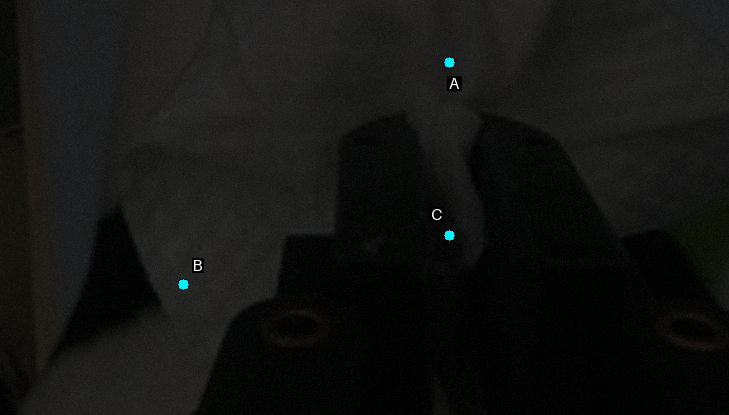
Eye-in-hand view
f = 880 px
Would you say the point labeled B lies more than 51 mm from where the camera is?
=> Yes.
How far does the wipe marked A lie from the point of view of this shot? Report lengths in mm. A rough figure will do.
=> 108
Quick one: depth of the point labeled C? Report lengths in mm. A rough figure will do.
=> 97
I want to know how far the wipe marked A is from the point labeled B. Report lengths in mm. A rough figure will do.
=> 47
